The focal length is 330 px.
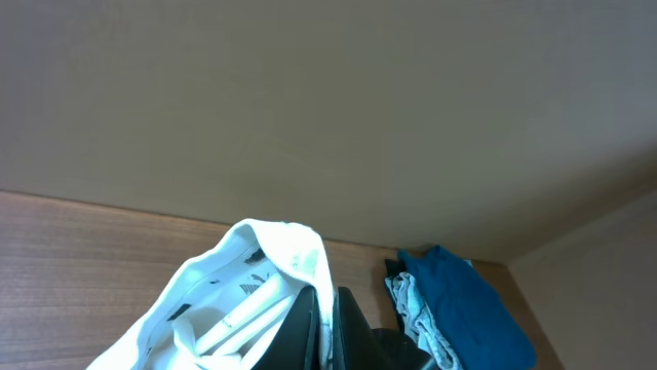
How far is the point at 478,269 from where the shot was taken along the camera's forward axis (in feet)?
3.049

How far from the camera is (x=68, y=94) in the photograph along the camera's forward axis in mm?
403

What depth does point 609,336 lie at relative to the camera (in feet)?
2.446

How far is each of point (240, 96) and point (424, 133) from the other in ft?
0.938

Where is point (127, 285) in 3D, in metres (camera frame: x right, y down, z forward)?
(-0.308, 0.152, 0.506)

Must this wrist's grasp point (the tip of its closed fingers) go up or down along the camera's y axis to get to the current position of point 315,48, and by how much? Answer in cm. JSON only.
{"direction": "up", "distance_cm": 20.0}

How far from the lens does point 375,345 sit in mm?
63

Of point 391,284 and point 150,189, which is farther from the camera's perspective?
point 391,284

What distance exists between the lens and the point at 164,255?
0.563 meters

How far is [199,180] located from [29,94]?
235 mm

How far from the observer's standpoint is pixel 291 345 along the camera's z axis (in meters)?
0.063

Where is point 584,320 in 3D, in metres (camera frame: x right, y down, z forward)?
(0.616, 0.323, 0.794)

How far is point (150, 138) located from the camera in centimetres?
47.0

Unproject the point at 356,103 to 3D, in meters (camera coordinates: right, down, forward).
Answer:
(0.039, -0.116, 0.471)

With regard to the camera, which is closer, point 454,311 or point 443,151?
point 443,151

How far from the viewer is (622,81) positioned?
0.498m

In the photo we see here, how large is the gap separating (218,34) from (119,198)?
0.348m

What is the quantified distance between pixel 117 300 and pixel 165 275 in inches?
2.91

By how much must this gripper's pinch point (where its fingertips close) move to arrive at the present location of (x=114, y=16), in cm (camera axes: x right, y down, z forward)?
(-22.5, -21.2, 25.2)

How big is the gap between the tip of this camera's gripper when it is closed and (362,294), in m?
0.634

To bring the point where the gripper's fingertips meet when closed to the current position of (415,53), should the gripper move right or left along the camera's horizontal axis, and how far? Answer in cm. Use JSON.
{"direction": "right", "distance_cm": 11.1}

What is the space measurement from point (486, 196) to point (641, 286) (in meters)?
0.395

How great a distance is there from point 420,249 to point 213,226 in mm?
504

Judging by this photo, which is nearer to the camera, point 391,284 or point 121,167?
point 121,167

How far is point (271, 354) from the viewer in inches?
2.37

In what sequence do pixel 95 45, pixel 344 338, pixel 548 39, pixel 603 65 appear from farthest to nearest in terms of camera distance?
pixel 603 65 > pixel 548 39 > pixel 95 45 > pixel 344 338

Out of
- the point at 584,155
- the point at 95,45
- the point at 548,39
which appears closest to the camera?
the point at 95,45
